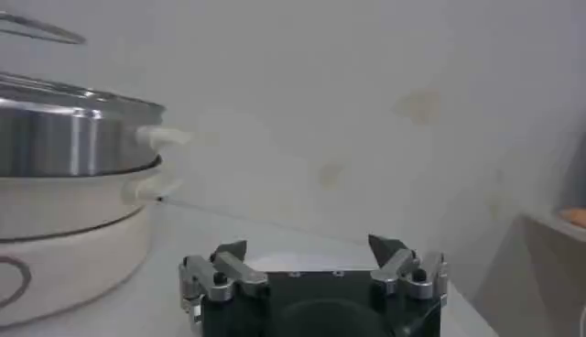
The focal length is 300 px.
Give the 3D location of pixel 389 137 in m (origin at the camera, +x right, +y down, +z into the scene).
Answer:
(0.197, -0.073, 0.624)

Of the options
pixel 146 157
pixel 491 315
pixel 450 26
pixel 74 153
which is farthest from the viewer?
pixel 491 315

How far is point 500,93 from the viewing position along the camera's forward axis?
0.597 metres

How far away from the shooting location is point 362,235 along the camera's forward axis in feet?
2.177

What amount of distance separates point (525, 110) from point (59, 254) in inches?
31.05

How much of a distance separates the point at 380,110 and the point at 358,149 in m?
0.092

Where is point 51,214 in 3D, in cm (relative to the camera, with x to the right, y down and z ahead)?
(-22.0, 3.8, 26.6)

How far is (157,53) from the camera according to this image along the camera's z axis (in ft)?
2.080

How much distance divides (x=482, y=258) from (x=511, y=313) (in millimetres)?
155

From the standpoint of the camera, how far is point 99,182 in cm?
29.1

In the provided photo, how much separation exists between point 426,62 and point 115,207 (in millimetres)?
591

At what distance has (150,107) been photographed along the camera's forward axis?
34.8cm

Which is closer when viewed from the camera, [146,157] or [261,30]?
[146,157]

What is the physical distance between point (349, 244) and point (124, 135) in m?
0.486

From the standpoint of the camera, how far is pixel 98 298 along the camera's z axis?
1.102 ft

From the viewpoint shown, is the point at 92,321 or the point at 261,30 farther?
the point at 261,30

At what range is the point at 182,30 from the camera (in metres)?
0.613

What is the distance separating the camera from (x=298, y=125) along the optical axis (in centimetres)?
63.1

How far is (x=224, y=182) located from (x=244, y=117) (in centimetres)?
14.9

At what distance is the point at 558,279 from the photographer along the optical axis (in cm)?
65.8

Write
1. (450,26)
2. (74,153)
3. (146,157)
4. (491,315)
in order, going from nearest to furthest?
1. (74,153)
2. (146,157)
3. (450,26)
4. (491,315)

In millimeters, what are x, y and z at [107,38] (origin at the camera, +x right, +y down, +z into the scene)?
(-405, -289, 636)

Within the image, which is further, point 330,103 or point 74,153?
point 330,103
